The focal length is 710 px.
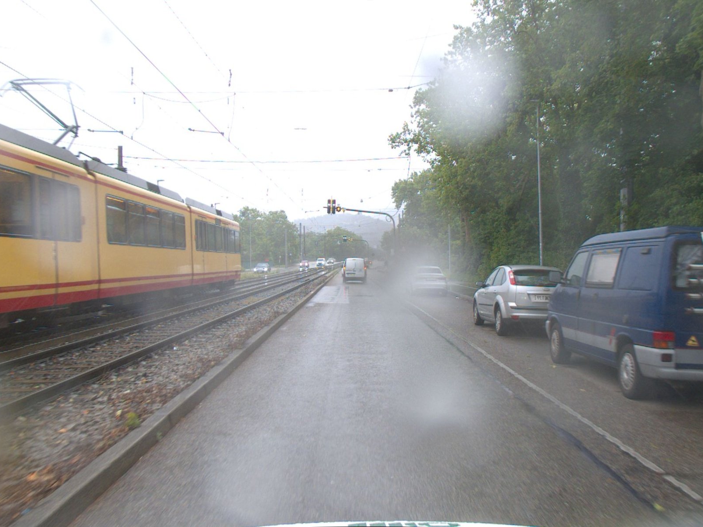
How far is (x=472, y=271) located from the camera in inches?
1966

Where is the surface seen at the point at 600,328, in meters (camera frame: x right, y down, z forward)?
(3.34, 0.84, 9.46)

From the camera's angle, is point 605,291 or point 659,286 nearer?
point 659,286

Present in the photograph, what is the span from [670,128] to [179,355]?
16768mm

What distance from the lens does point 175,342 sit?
13192 millimetres

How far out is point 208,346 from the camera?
1244cm

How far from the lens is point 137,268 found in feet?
63.7

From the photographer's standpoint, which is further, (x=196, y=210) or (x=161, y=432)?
(x=196, y=210)

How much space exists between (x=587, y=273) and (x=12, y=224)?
31.6 feet

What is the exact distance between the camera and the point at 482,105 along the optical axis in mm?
37777

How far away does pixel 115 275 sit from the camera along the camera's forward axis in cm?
1765

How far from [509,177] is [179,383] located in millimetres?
37033

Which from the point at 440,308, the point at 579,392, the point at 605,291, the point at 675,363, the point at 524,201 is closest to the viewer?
the point at 675,363

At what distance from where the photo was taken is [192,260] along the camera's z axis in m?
26.0

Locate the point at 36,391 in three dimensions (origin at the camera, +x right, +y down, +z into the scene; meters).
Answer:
(-3.79, 1.46, 8.63)

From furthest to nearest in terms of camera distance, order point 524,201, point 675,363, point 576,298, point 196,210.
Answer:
point 524,201, point 196,210, point 576,298, point 675,363

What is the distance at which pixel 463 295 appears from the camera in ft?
107

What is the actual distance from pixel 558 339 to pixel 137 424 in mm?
7275

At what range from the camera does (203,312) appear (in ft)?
72.2

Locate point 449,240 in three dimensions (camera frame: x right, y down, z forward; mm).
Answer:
(8624, -1895, 62318)

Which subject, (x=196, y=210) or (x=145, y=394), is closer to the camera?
(x=145, y=394)

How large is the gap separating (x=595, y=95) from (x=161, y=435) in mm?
20670

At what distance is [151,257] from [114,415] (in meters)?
14.6
